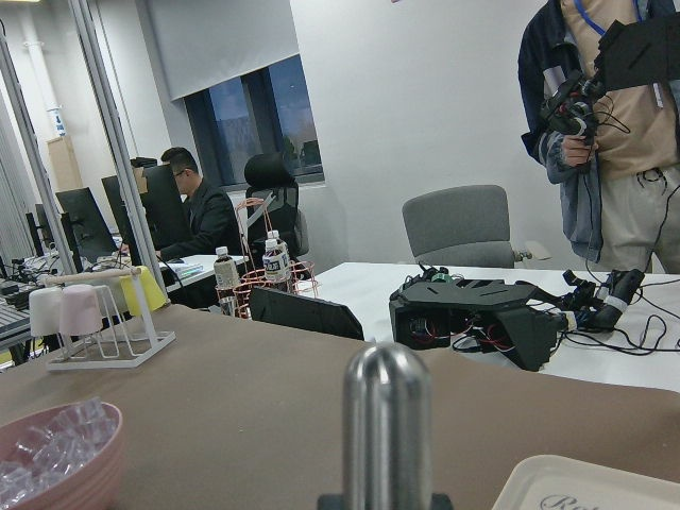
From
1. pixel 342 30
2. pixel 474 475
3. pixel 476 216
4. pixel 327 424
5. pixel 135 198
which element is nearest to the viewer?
pixel 474 475

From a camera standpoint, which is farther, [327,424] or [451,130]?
[451,130]

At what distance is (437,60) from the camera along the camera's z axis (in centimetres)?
260.0

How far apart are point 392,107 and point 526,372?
7.965 ft

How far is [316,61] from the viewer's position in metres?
3.11

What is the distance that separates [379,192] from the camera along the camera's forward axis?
3091mm

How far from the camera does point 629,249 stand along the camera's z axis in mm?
1406

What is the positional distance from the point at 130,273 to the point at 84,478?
0.56 meters

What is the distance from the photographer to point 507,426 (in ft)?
1.79

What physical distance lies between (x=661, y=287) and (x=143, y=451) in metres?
1.06

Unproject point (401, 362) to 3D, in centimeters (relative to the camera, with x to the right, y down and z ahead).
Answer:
(1.3, 2.4, 10.7)

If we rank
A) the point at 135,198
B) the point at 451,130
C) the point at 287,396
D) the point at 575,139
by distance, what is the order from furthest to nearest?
the point at 451,130, the point at 575,139, the point at 135,198, the point at 287,396

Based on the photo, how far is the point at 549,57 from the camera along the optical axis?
1.40 metres

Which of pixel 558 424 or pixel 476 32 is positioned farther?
pixel 476 32

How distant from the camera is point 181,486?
55.4 centimetres

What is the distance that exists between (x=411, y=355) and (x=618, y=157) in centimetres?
148.1

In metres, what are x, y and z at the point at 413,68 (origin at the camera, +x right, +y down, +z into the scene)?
(0.397, -1.016, 2.698)

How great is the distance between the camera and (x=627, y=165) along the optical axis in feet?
4.41

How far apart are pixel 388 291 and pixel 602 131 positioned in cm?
74.1

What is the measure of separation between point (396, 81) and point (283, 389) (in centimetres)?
240.5

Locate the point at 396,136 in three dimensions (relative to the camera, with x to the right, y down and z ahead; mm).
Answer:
(326, -688, 2892)

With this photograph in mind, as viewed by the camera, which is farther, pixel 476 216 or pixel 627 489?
pixel 476 216

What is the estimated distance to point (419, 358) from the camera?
110mm
